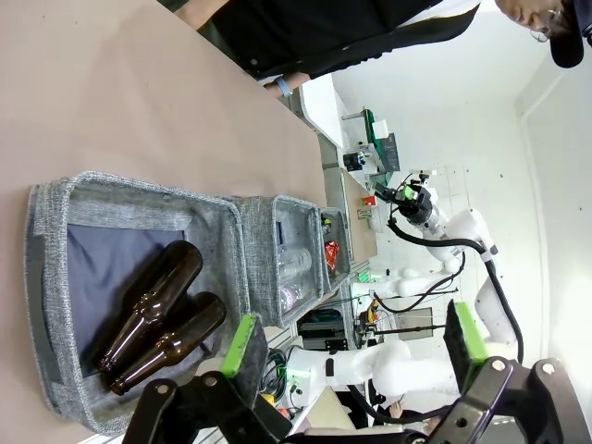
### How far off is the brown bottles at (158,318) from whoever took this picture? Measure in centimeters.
roughly 34.2 cm

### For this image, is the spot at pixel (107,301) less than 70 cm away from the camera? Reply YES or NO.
YES

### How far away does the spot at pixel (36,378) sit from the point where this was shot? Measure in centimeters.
roughly 22.1 cm

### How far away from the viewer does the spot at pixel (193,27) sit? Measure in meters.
roughly 0.615 m

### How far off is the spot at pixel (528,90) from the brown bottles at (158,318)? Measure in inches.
roughly 141.6 in

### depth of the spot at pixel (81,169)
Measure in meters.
roughly 0.313 m

